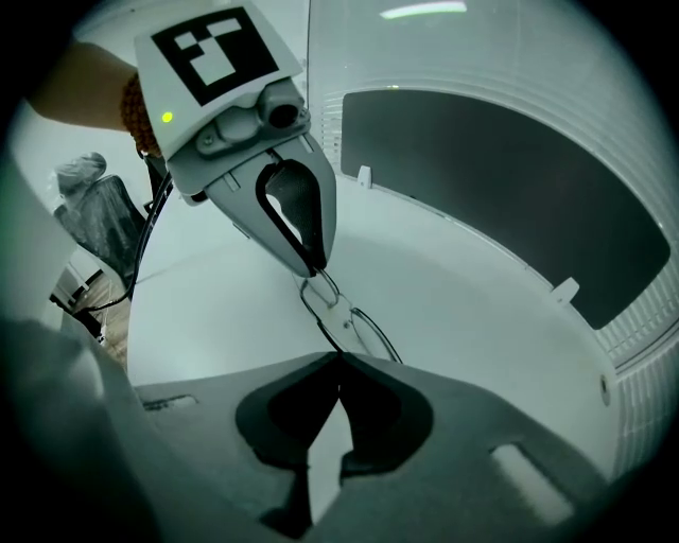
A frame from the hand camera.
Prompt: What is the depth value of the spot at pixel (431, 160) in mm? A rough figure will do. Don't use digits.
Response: two hundred seventy millimetres

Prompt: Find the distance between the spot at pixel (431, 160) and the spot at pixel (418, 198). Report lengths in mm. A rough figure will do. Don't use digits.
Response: ninety-one millimetres

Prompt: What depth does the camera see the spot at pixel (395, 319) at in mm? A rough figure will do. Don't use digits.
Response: one hundred sixty-one millimetres

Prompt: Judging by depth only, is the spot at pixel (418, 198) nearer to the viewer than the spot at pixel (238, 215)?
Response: no

